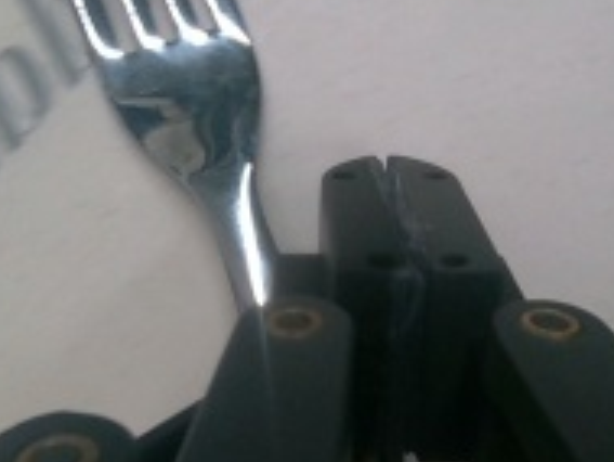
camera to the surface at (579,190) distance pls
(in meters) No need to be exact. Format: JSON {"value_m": 0.11}
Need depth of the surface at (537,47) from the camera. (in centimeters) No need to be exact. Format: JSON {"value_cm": 12}
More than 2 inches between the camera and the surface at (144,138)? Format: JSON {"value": true}
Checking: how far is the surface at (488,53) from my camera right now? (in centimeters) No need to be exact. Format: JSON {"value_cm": 12}
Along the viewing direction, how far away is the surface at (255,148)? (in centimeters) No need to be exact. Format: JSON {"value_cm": 11}
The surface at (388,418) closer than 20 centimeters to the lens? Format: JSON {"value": true}
